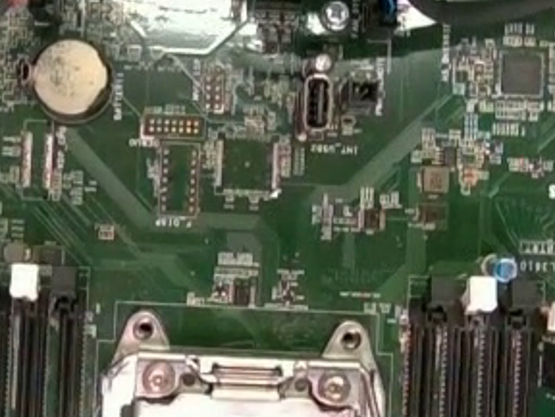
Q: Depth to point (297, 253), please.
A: 20.9 centimeters.
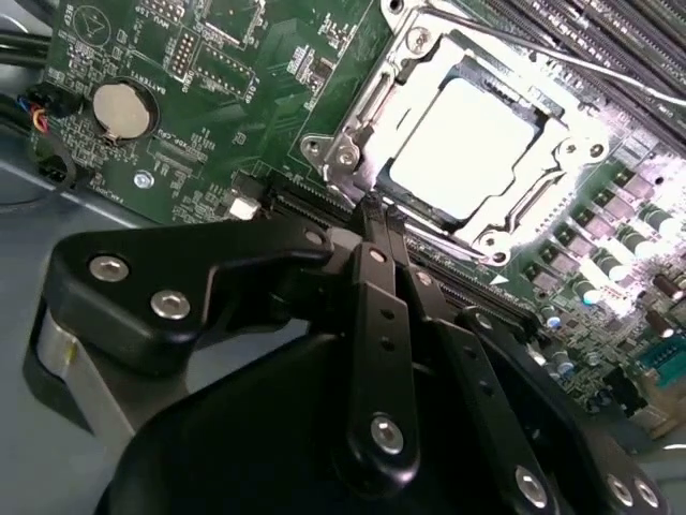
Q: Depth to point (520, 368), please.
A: 10.3 centimeters.
